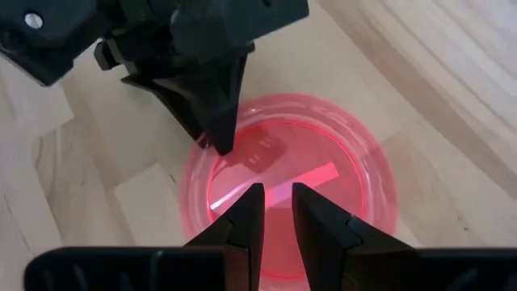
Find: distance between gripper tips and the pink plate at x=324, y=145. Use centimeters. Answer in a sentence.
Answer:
From the fingertips, the distance to the pink plate at x=324, y=145 comes to 11.1 cm.
